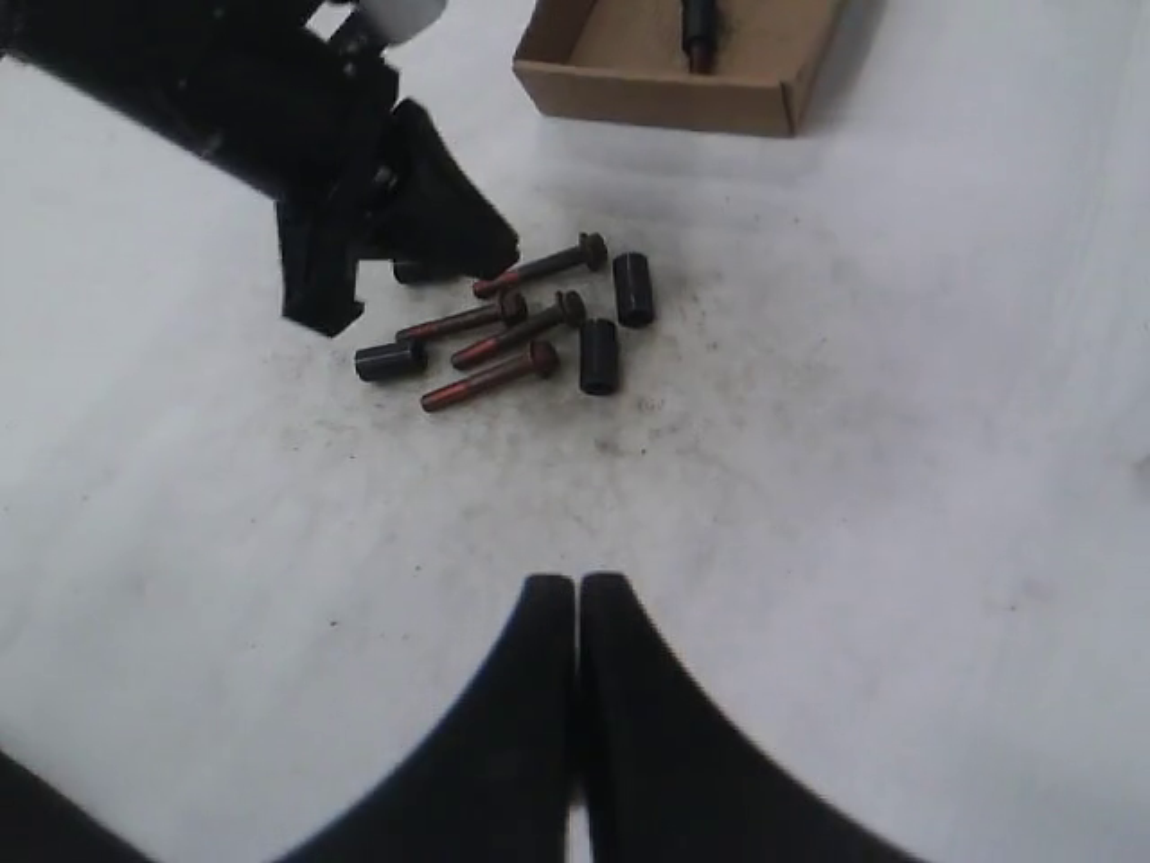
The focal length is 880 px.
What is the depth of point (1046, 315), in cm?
36.8
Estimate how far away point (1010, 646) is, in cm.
32.3
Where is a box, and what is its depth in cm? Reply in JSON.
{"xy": [647, 99], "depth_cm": 45.8}
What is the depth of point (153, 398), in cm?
51.9
